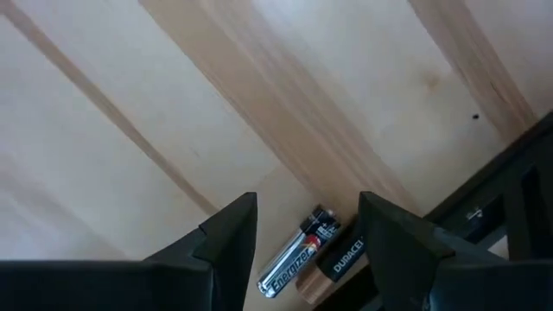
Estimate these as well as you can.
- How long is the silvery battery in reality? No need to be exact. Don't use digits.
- Five centimetres
